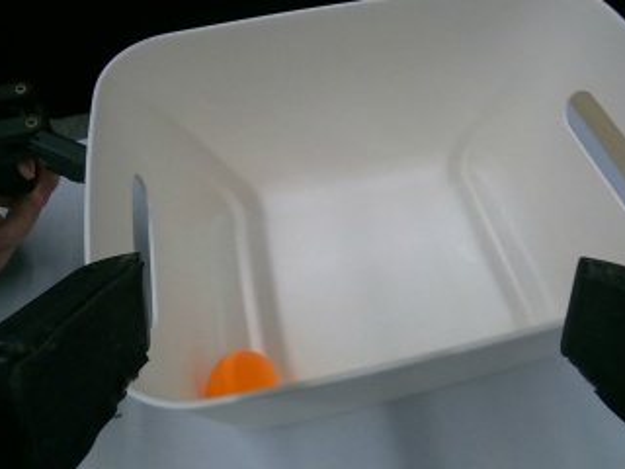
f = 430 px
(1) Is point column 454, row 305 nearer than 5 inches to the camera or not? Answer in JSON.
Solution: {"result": false}
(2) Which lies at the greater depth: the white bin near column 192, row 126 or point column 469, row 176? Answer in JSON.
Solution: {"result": "point column 469, row 176"}
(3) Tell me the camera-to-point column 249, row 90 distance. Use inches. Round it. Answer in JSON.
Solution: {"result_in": 10}
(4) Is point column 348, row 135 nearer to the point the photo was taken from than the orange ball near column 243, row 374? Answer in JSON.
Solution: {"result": false}
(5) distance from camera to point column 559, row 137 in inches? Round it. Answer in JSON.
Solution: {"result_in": 10}
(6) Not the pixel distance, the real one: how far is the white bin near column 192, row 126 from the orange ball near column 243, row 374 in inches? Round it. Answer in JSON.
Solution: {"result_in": 6}
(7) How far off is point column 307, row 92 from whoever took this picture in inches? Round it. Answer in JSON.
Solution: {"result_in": 10}
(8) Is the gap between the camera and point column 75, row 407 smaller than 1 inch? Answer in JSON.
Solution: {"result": false}
